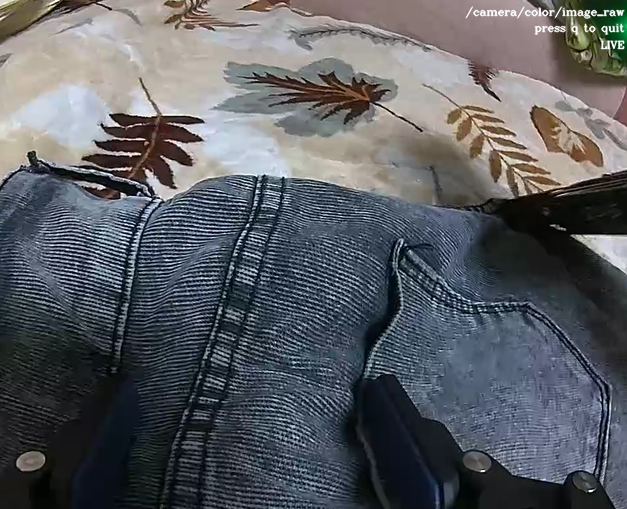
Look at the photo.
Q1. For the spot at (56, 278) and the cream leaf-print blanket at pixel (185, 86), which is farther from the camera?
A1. cream leaf-print blanket at pixel (185, 86)

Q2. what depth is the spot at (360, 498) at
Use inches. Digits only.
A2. 3.5

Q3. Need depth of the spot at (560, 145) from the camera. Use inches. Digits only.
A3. 14.7

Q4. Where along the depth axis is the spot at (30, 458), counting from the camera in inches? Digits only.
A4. 2.3

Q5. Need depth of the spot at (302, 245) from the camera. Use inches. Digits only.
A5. 4.8

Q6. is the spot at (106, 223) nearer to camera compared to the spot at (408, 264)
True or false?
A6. True.

